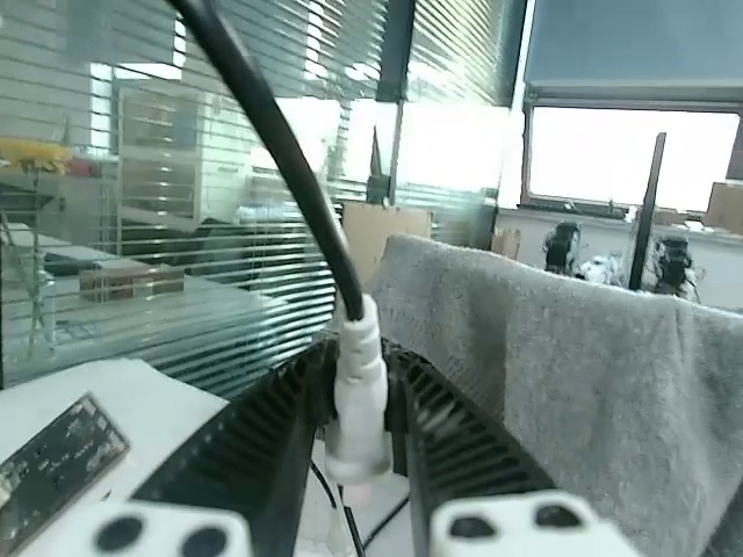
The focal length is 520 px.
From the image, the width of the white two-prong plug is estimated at 1 cm.
